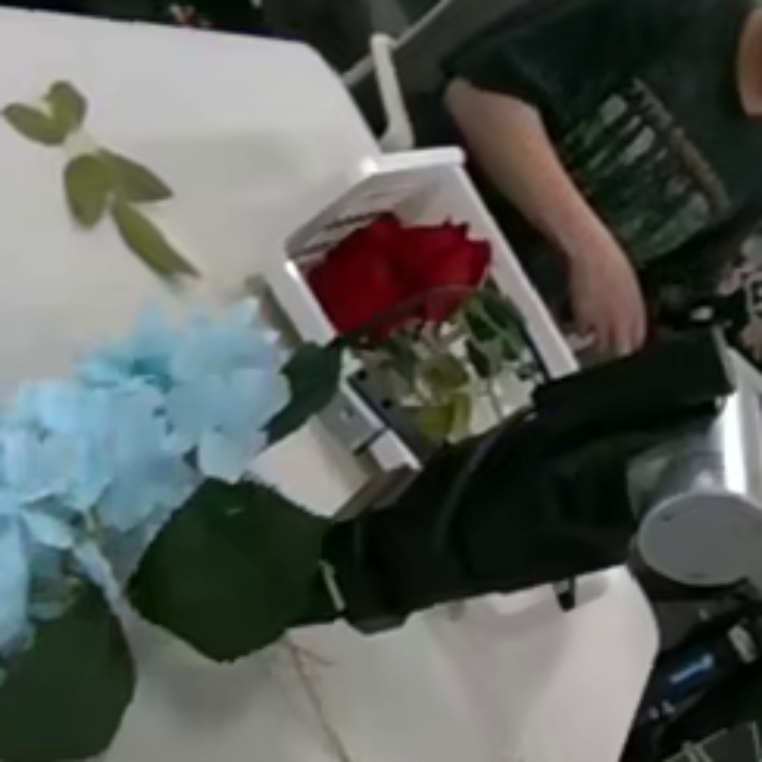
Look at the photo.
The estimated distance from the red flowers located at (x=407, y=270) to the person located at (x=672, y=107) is 0.69m.
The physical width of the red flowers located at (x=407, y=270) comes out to 0.13m.
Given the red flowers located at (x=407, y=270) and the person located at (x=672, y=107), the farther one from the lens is the person.
